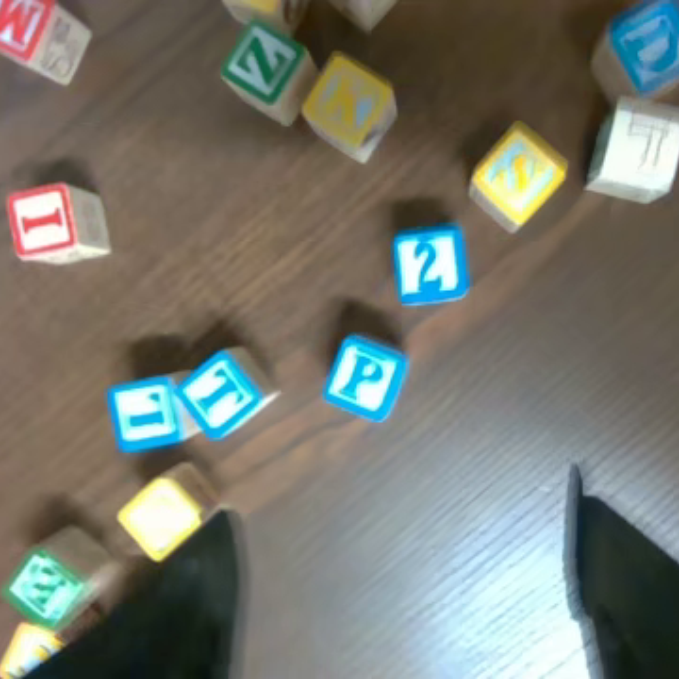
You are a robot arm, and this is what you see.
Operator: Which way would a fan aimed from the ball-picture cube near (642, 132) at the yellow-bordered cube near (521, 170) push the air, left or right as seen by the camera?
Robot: left
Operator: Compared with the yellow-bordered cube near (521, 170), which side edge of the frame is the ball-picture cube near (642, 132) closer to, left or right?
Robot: right
